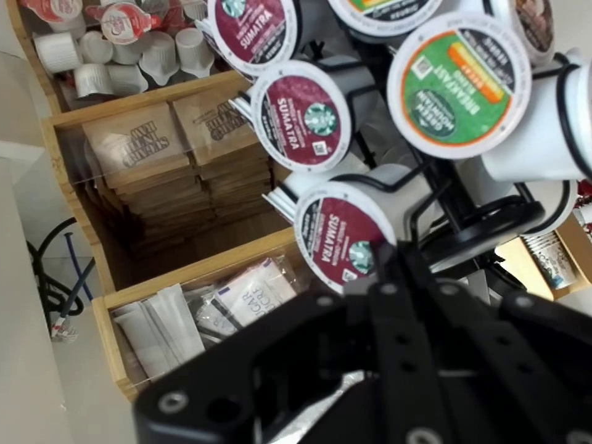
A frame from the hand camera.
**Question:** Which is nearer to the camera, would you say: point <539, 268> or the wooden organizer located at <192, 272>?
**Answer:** The wooden organizer located at <192, 272> is closer.

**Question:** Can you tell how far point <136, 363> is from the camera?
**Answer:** It's roughly 30.1 centimetres from the lens.

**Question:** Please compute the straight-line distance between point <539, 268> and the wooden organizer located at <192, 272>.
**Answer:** Roughly 118.9 centimetres in a straight line.

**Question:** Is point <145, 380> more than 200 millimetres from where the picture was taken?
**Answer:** yes

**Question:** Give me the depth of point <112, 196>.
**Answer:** It's about 35.7 centimetres away.

